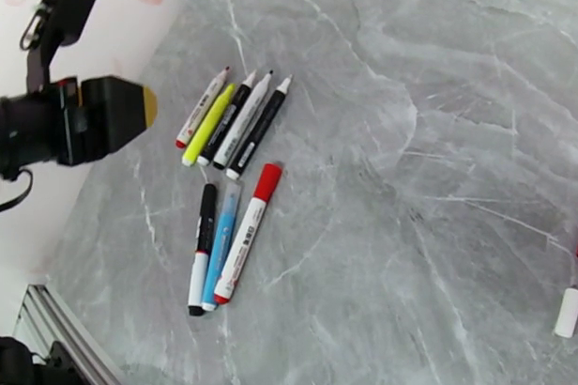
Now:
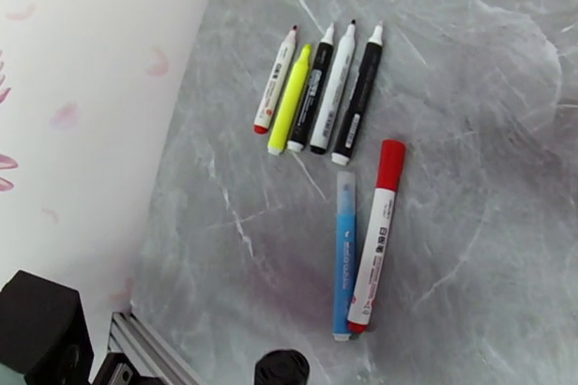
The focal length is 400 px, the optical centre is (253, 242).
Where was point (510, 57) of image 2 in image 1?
[378, 114]
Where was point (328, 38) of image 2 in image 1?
[249, 82]
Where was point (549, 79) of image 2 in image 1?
[403, 132]
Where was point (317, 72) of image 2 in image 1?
[233, 107]
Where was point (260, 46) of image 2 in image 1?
[198, 77]
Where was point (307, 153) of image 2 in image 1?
[210, 167]
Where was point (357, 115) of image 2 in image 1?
[252, 143]
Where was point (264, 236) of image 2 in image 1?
[165, 227]
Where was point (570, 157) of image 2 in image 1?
[404, 189]
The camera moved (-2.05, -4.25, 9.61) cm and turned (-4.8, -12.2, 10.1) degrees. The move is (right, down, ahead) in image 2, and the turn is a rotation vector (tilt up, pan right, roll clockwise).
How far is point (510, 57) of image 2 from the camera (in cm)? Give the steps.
Same point in image 1: (378, 114)
Lens distortion: too large to triangulate
Depth ~ 21.0 cm
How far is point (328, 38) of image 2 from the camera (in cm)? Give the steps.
Same point in image 1: (249, 82)
Lens distortion: too large to triangulate
Depth ~ 34.6 cm
